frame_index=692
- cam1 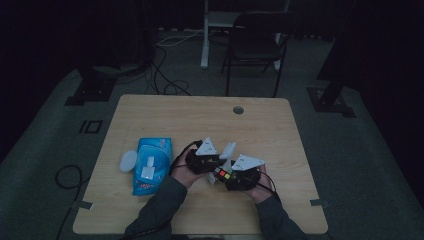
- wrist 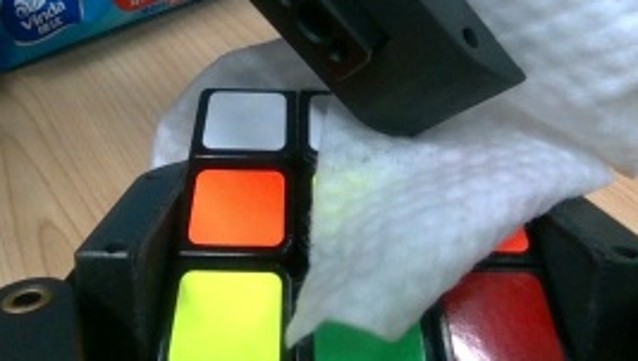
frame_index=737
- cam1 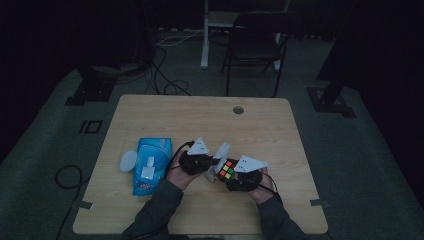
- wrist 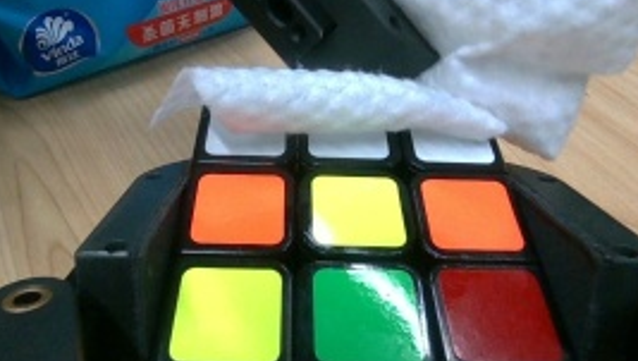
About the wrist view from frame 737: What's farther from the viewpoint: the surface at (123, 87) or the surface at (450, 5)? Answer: the surface at (123, 87)
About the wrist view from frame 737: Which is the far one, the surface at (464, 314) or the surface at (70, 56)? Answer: The surface at (70, 56) is the farther one.
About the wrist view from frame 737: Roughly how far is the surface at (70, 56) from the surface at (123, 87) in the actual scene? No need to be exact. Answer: Just about 30 mm.
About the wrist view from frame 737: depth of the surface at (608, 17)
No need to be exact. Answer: That's 91 mm.
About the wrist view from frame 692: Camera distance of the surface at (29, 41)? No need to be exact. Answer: About 215 mm from the camera.
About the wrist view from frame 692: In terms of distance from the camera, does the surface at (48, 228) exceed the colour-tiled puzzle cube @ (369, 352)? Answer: Yes.
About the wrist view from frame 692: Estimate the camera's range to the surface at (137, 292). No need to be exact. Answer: I'd estimate 67 mm.
